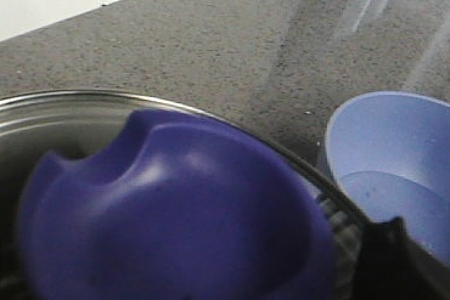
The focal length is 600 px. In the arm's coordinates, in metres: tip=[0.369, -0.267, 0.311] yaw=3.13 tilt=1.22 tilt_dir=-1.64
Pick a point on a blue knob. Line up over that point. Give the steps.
Blue knob: at (176, 249)
Where the gripper would land: (180, 263)
Error right in the image ≈ -0.001 m
Error up in the image ≈ 0.003 m
Image right, in the arm's axes = (cos(yaw), sin(yaw)) = (cos(3.13), sin(3.13)) = (-1.000, 0.012)
Image up, in the arm's axes = (-sin(yaw), cos(yaw)) = (-0.012, -1.000)
Move = error right × image right + error up × image up = -0.001 × (-1.000, 0.012) + 0.003 × (-0.012, -1.000) = (0.001, -0.003) m
New position = tip + move = (0.369, -0.267) + (0.001, -0.003) = (0.370, -0.270) m
Length of the move = √(0.001² + (-0.003)²) = 0.003 m
Already lined up (within 0.02 m)? 0.003 < 0.02, so yes
